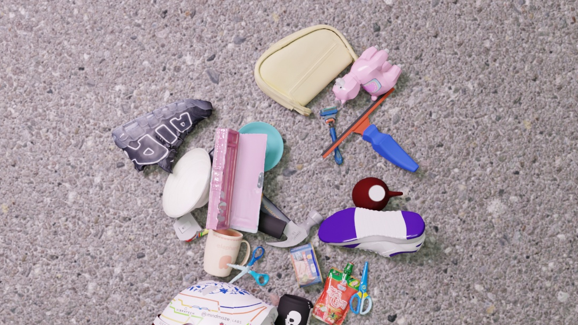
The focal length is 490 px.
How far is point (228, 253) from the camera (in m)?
1.115
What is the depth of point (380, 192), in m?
1.092
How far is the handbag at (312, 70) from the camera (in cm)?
117.3
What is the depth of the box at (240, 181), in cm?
110.5
